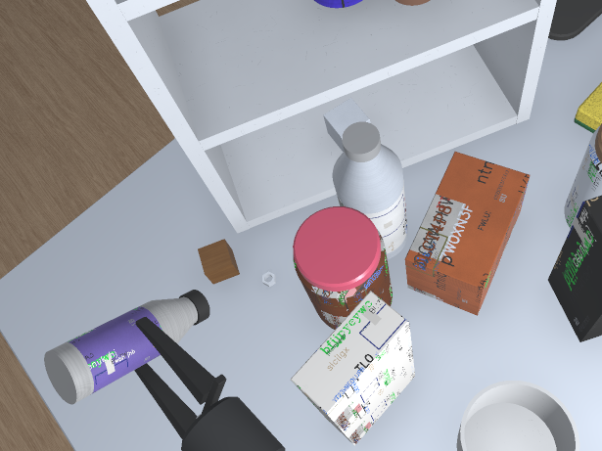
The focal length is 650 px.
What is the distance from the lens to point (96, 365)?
0.504m

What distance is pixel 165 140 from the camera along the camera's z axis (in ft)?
5.237

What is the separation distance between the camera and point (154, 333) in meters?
0.527

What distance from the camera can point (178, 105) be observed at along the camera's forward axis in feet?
1.694

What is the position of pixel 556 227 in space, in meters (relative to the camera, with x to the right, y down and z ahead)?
(0.253, 0.002, 0.649)

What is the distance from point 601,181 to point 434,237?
144 mm

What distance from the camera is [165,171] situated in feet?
2.501

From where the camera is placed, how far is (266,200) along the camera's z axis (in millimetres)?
704

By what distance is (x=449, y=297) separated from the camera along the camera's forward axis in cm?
61.7

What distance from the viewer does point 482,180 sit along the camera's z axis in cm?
59.9

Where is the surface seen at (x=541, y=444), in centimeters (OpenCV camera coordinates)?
(20.7, 18.9, 56.5)

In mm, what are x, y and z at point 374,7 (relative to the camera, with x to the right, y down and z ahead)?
(65, -194, 581)

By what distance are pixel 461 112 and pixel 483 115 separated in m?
0.023

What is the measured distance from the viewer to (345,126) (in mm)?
683

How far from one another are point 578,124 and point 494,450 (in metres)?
0.348
